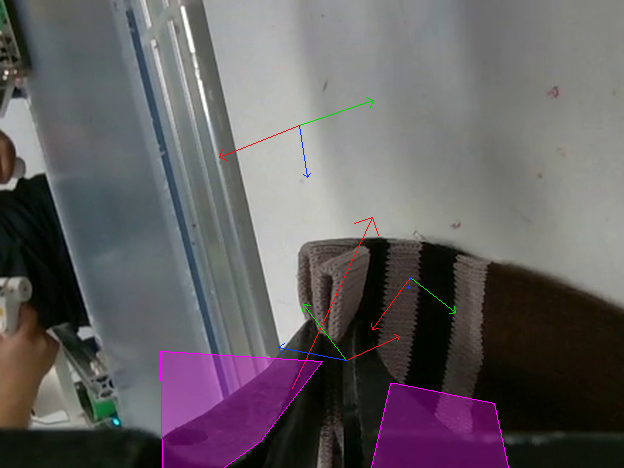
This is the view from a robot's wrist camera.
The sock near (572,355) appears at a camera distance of 114mm.
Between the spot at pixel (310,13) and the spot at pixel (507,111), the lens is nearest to the spot at pixel (507,111).
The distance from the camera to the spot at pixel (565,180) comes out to 111mm.
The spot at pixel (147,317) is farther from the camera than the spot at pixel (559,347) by 349mm.
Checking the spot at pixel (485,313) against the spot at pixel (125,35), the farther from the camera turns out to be the spot at pixel (125,35).
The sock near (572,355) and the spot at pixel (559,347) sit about 3mm from each other.
